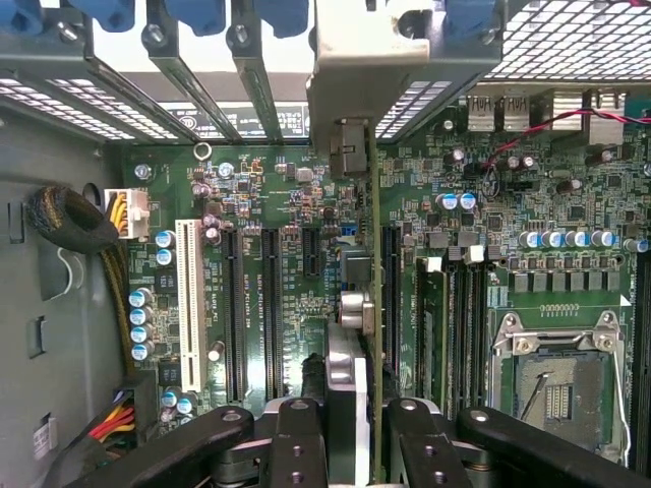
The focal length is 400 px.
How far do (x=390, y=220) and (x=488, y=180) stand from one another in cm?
5.6

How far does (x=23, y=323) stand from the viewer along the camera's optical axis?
5.59 inches

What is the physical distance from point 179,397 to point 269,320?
0.061 meters

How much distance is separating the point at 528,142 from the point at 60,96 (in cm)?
20.8

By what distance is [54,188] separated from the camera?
0.147 m

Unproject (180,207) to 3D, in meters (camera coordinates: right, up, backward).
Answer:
(-0.074, 0.021, -0.206)

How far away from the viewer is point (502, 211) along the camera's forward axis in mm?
214

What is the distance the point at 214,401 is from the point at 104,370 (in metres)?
0.056

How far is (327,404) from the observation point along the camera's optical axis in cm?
10.9

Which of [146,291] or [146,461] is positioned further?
[146,291]

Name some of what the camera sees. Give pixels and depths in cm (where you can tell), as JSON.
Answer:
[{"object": "CPU socket", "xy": [555, 381], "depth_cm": 21.9}, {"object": "green motherboard", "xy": [264, 183], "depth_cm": 20.7}, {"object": "gpu", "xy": [375, 253]}]

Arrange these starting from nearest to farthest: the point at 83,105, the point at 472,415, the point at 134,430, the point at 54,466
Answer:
the point at 472,415, the point at 83,105, the point at 54,466, the point at 134,430

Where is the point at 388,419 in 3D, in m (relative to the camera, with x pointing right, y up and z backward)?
(0.016, -0.044, -0.103)

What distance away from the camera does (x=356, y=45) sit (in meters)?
0.088

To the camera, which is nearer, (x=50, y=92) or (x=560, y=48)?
(x=50, y=92)

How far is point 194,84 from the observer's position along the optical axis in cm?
12.0

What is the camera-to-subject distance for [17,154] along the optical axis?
0.456 feet

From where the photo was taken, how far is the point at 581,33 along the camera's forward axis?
0.422ft
